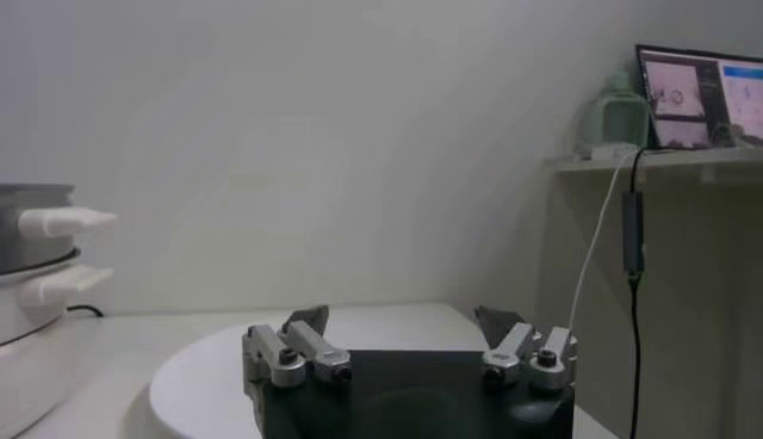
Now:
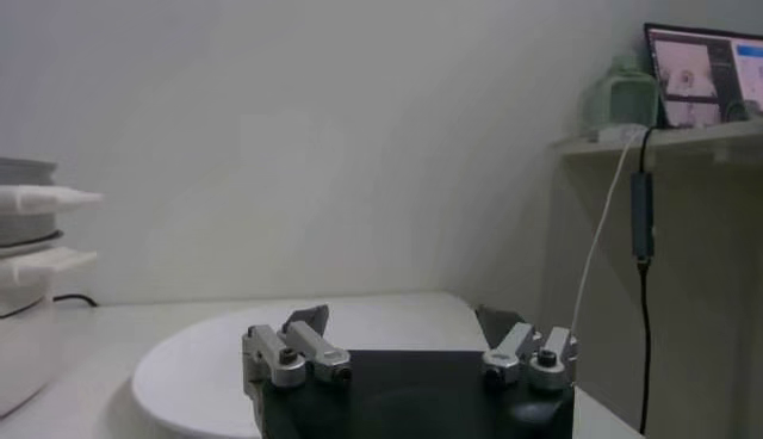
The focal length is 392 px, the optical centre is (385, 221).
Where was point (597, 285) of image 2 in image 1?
[590, 297]
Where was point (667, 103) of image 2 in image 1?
[657, 121]
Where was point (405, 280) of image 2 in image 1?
[404, 292]
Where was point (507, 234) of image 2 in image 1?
[503, 247]
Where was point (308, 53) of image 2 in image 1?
[312, 72]
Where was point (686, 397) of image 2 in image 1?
[676, 407]
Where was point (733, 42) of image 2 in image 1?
[720, 63]
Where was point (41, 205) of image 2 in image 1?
[64, 228]
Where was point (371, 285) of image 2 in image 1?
[371, 297]
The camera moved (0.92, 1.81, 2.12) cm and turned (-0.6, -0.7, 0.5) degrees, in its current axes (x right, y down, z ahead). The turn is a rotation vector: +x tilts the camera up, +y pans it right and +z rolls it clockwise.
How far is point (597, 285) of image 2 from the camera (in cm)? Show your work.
In image 1: (590, 297)
Lens distortion: small
Without the rotation = (590, 297) rotated by (0.6, 0.7, -0.5) degrees = (596, 291)
Parallax in y = 291 - 285 = 6 px, too small to triangulate
Depth ~ 86.0 cm
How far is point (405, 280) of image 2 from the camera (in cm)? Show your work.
In image 1: (404, 292)
Lens distortion: small
Without the rotation = (404, 292) rotated by (0.6, 0.7, -0.5) degrees = (409, 288)
Parallax in y = 288 - 280 = 8 px, too small to triangulate
Depth ~ 75.8 cm
